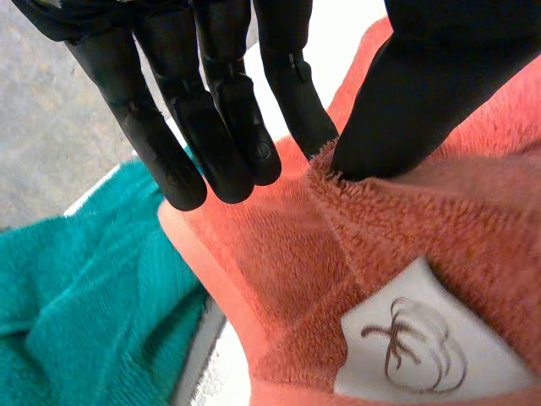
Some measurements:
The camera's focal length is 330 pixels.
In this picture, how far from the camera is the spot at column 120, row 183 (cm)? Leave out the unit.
31.4
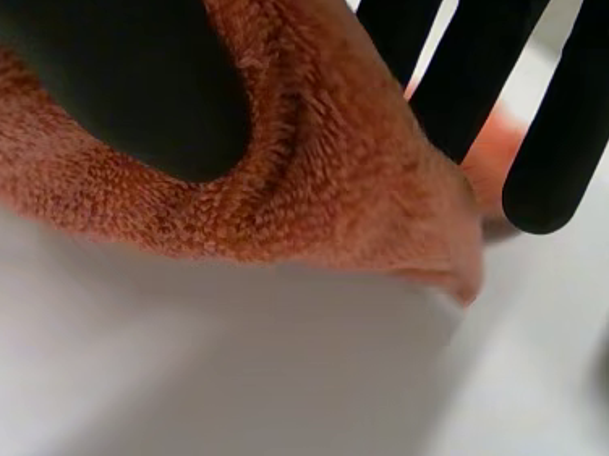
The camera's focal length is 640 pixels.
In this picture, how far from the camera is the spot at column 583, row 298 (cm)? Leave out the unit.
25.9
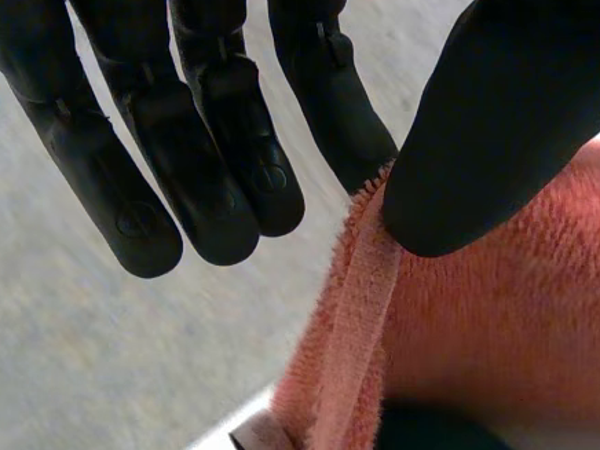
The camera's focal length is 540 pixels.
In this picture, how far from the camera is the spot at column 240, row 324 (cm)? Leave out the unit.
56.1
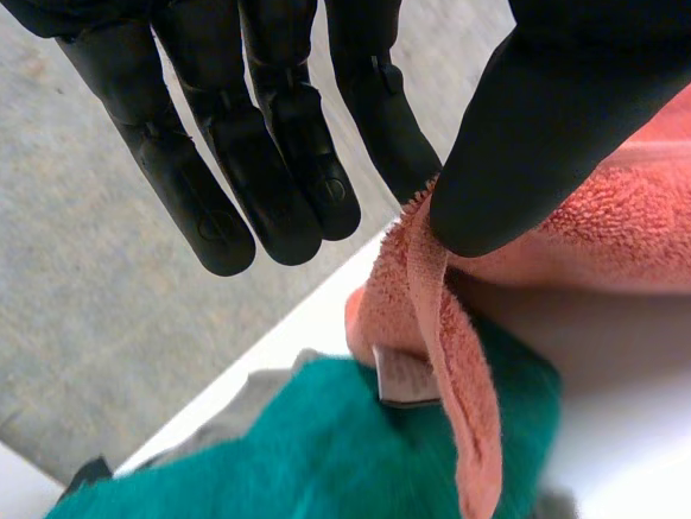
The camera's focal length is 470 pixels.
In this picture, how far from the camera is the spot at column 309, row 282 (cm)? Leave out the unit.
64.3
